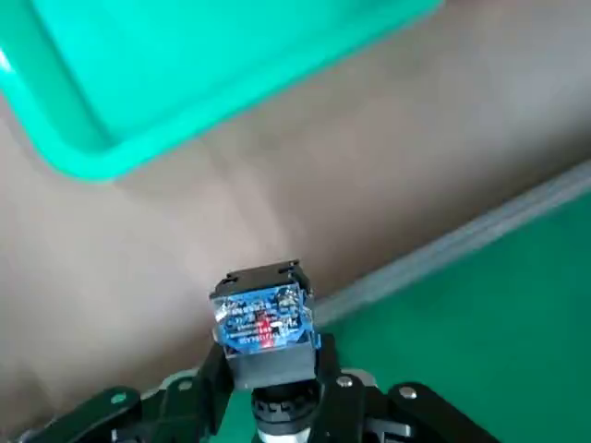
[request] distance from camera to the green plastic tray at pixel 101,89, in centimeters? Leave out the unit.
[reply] 22.8
